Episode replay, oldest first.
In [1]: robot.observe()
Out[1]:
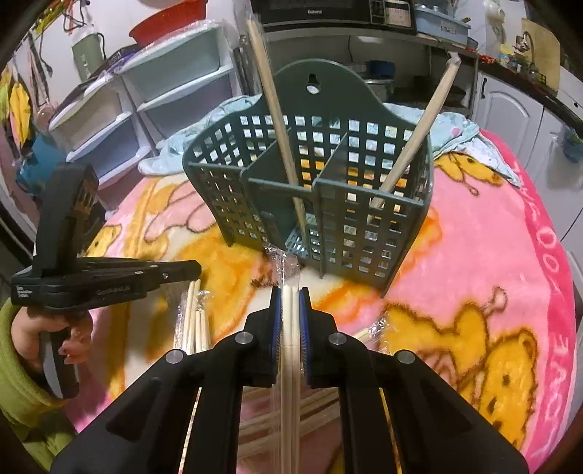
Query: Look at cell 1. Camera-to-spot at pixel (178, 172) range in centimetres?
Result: around 37.2 centimetres
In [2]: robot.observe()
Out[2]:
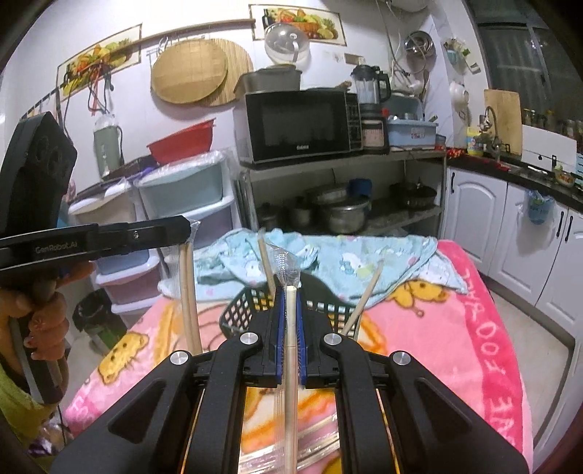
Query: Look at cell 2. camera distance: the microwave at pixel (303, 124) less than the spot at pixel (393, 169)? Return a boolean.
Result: true
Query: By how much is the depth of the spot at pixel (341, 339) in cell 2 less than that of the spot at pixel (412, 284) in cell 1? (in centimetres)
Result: 10.1 centimetres
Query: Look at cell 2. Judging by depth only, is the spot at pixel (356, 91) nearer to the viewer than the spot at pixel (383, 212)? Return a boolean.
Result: true
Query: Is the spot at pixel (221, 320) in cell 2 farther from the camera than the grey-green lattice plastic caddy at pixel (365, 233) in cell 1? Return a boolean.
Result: true
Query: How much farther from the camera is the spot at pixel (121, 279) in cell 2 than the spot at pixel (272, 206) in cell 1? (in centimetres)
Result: 55.2 centimetres
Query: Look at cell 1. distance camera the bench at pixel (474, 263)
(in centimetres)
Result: around 17.4 centimetres
